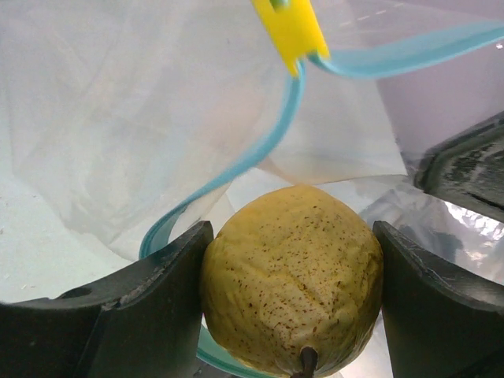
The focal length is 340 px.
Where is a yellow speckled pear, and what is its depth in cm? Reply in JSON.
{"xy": [291, 276], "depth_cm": 10.4}
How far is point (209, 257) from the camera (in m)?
0.117
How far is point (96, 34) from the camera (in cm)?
31.0
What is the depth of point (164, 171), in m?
0.332
